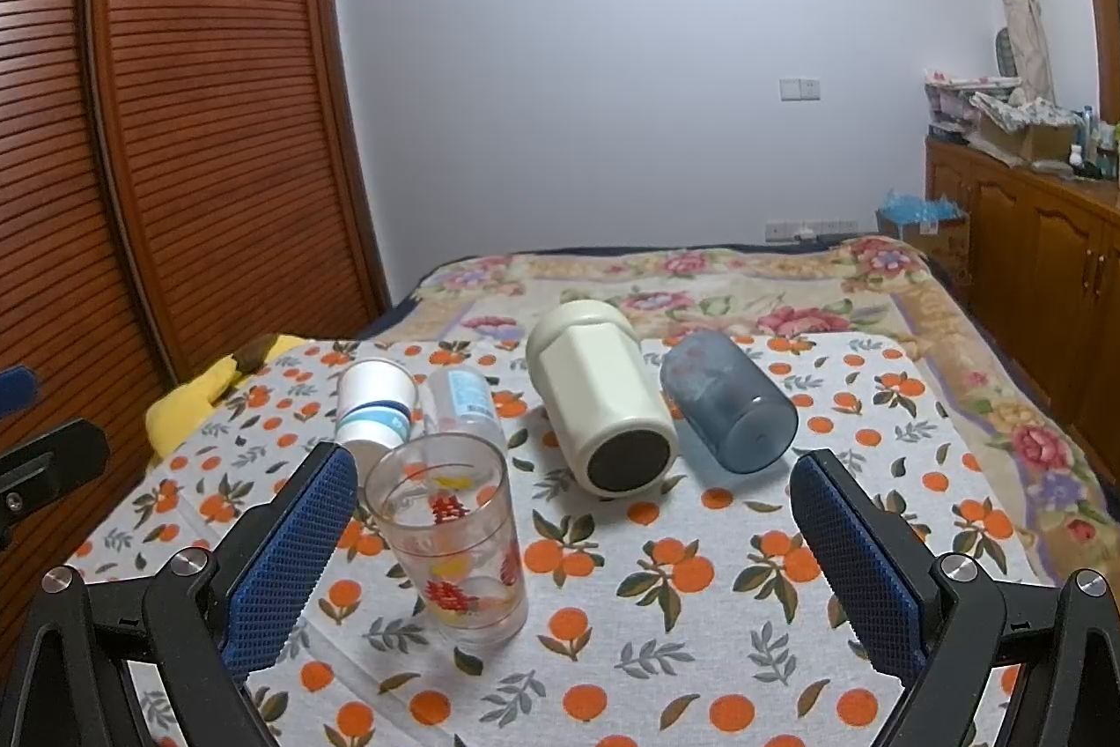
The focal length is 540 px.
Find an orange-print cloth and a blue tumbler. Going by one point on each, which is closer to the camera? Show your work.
Orange-print cloth: at (683, 687), depth ≈ 20.7 cm
Blue tumbler: at (732, 404), depth ≈ 33.6 cm
Comparison: 20.7 < 33.6
Closer: orange-print cloth
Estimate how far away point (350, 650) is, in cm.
23.5
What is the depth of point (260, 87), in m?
1.03
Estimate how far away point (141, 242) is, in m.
0.72
